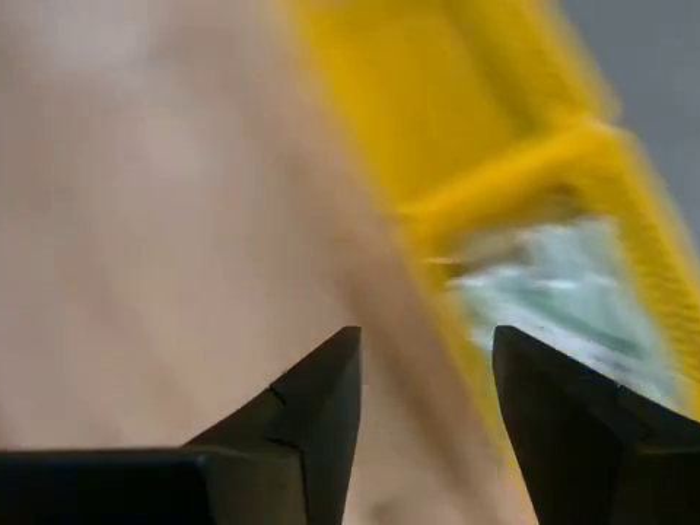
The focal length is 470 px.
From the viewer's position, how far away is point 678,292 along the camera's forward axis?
202 mm

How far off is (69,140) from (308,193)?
0.134 m

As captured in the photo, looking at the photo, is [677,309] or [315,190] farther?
[315,190]

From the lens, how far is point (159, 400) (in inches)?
9.77

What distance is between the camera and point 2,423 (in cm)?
24.6

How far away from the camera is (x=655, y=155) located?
0.305 metres

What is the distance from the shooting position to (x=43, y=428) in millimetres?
246

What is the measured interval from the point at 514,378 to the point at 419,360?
164 millimetres

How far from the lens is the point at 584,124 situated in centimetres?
20.7

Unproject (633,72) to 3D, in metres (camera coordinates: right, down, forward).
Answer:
(0.198, -0.133, 0.311)

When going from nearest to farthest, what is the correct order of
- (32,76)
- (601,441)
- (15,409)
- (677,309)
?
(601,441) → (677,309) → (15,409) → (32,76)

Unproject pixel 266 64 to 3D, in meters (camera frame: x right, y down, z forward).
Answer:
(-0.048, -0.115, 0.277)

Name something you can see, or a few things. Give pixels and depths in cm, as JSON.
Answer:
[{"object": "yellow bin", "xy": [614, 191], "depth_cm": 21.3}, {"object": "strip", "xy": [570, 298], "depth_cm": 21.5}]

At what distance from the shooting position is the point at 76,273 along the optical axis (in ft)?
0.848

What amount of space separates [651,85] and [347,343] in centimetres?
33.3

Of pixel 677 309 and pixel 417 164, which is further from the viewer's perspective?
pixel 417 164

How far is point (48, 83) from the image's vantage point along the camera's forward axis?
0.896 ft

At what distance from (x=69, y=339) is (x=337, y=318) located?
0.453 ft
